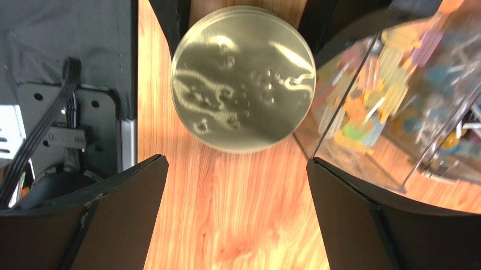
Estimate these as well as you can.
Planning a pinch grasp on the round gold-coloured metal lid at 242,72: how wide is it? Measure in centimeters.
8.2 cm.

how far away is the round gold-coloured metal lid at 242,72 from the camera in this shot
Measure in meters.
0.132 m.

